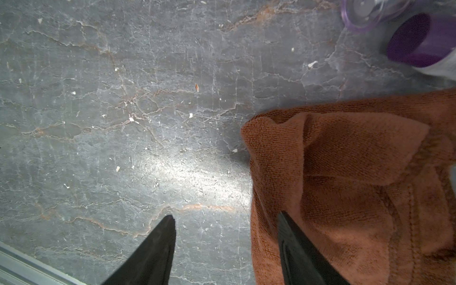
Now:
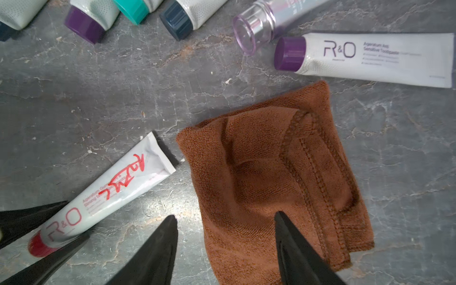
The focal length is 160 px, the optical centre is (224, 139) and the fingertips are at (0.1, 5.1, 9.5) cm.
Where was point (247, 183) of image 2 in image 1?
[321, 199]
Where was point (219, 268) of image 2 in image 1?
[266, 281]
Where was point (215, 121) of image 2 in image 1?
[296, 116]
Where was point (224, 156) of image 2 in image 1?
[302, 164]
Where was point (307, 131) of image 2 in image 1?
[441, 160]
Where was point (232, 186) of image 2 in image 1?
[300, 199]
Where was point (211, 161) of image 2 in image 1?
[289, 169]
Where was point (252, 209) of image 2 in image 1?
[321, 231]
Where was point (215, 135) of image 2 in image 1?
[298, 137]
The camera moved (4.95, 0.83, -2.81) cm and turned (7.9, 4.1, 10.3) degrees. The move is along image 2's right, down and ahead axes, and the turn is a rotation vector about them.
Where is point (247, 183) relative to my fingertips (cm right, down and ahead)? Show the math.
Same point in image 1: (321, 199)
Lens distortion: small
Without the rotation = (321, 199) rotated by (-7.9, -4.1, -10.3) degrees = (322, 204)
Parallax in x = 322 − 247 = 75 px
Pixels from centre = 322 − 224 = 98 px
Depth = (focal length × move right − pixels from centre × move ahead) ÷ parallax = (160 × 4.95 − 98 × (-2.81)) ÷ 75 = (792 − (-275.38)) ÷ 75 = 1067.38 ÷ 75 = 14.2 cm
Right of the camera ≈ 2.1 cm
Down from the camera ≈ 3.6 cm
From the fingertips = (right, down, depth) − fingertips = (2.1, 3.6, 14.2) − (0.1, 5.1, 9.5) = (2.0, -1.5, 4.7) cm
Between the fingers? no
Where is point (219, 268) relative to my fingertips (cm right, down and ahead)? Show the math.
Same point in image 1: (266, 281)
Lens distortion: small
Without the rotation = (266, 281) rotated by (-7.9, -4.1, -10.3) degrees = (289, 311)
Parallax in x = 289 − 219 = 70 px
Pixels from centre = 289 − 224 = 65 px
Depth = (focal length × move right − pixels from centre × move ahead) ÷ parallax = (160 × 4.95 − 65 × (-2.81)) ÷ 70 = (792 − (-182.65)) ÷ 70 = 974.65 ÷ 70 = 13.9 cm
Right of the camera ≈ -0.5 cm
Down from the camera ≈ 10.4 cm
From the fingertips = (right, down, depth) − fingertips = (-0.5, 10.4, 13.9) − (0.1, 5.1, 9.5) = (-0.6, 5.3, 4.4) cm
Between the fingers? no
